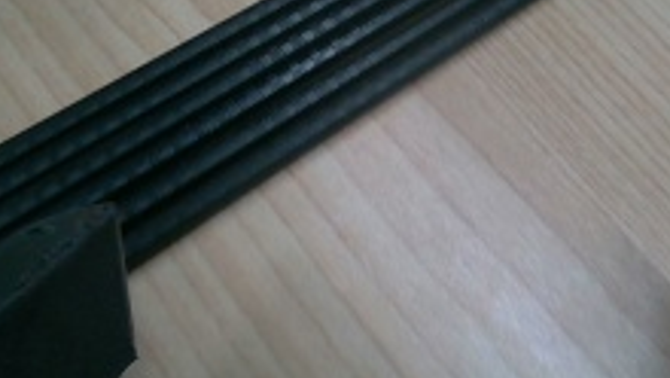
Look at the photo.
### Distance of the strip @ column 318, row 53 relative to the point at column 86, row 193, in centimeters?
5.1 centimeters

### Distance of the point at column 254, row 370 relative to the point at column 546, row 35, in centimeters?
8.7 centimeters

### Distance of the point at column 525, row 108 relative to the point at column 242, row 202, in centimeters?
5.7 centimeters

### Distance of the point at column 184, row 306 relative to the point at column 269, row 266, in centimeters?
1.6 centimeters

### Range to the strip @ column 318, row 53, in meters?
0.134 meters

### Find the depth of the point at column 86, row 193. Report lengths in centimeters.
12.5 centimeters

